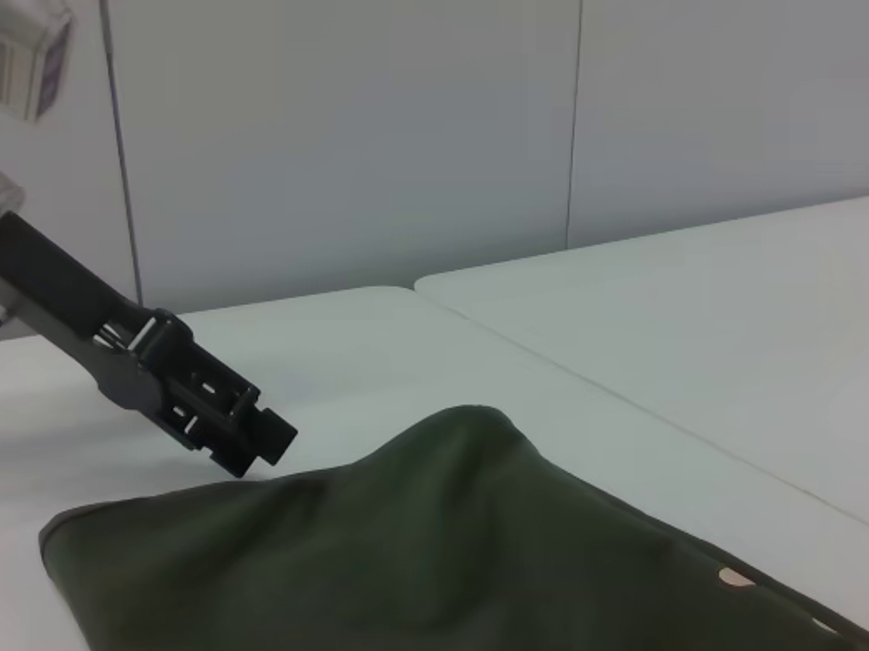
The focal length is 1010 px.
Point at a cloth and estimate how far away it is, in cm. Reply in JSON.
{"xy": [433, 616], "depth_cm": 39.1}
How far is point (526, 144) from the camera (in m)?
0.870
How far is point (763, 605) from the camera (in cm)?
39.8
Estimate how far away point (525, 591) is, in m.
0.406
